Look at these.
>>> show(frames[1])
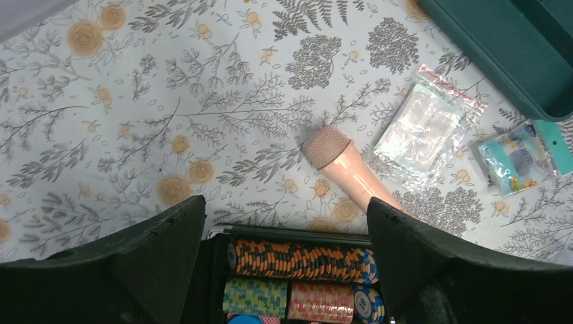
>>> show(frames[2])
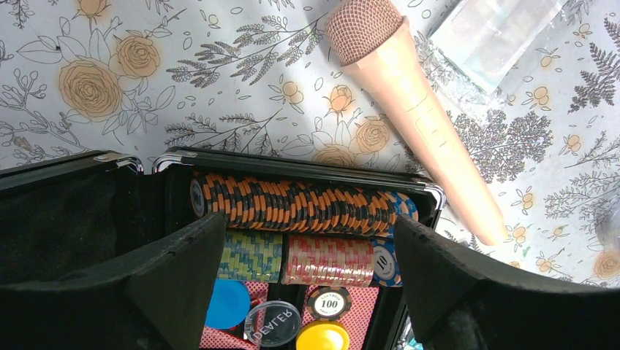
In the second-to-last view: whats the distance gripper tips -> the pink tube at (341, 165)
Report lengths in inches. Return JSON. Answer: {"result_in": 6.1}
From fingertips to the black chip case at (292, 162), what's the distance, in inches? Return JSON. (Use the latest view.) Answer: {"result_in": 3.4}
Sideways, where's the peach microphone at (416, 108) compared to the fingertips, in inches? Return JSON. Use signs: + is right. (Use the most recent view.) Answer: {"right_in": 2.8}
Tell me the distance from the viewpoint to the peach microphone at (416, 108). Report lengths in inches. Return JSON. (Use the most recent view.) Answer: {"result_in": 8.1}
